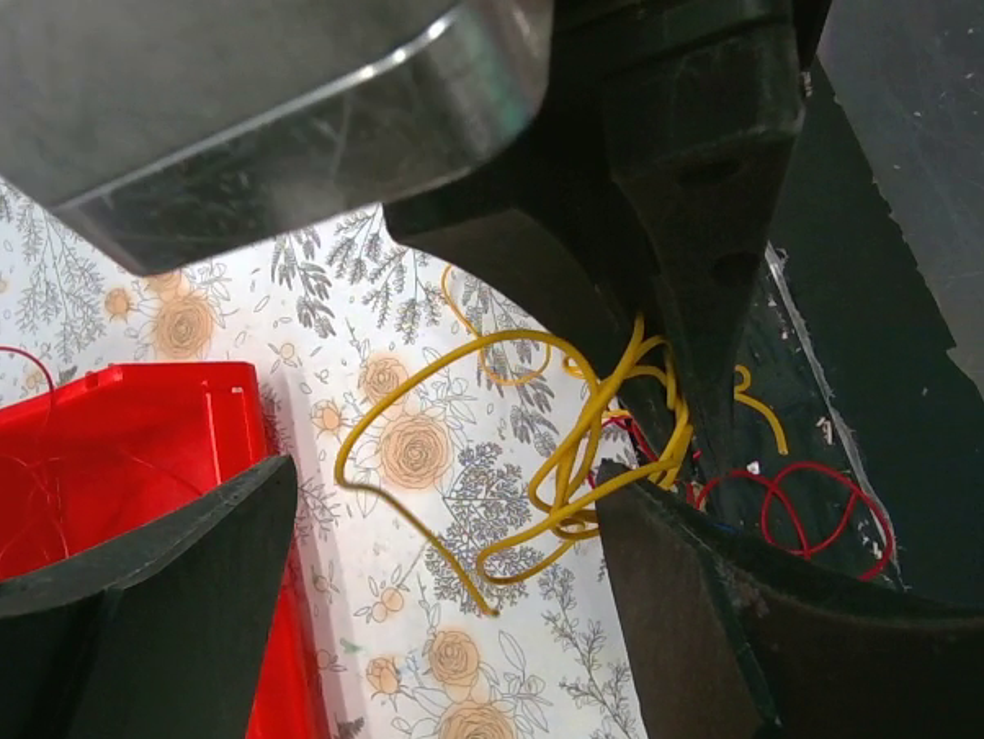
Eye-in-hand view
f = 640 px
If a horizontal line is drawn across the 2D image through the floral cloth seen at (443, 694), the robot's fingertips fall above it.
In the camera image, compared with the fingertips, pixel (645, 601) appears lower.
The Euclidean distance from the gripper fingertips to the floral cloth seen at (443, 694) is 214 millimetres.
